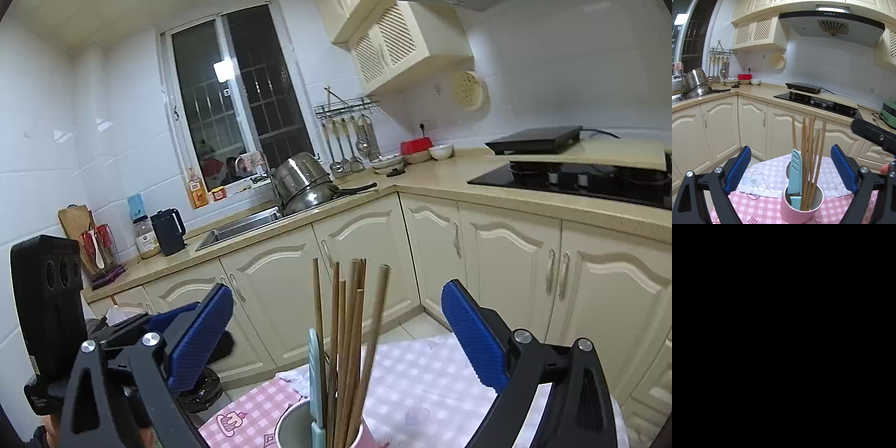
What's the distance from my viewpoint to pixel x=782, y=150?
The z-distance from the camera to pixel x=782, y=150 is 39.2 inches.
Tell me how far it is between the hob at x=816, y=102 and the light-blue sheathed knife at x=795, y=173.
Taking depth into account, the hob at x=816, y=102 and the light-blue sheathed knife at x=795, y=173 are 29.6 inches apart.
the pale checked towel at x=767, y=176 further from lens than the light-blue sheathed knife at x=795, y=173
Yes
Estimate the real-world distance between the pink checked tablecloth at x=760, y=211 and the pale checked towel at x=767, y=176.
The vector from the pink checked tablecloth at x=760, y=211 to the pale checked towel at x=767, y=176 has a length of 4.9 inches.
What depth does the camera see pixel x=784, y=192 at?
The distance between the lens and pixel x=784, y=192 is 6.8 inches.
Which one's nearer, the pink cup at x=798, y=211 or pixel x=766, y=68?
In the depth comparison of the pink cup at x=798, y=211 and pixel x=766, y=68, the closer one is the pink cup at x=798, y=211.
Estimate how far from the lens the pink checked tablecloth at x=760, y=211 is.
From where the picture was taken, the pink checked tablecloth at x=760, y=211 is about 7.8 inches away.
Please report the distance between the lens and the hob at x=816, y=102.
The hob at x=816, y=102 appears at a camera distance of 34.3 inches.
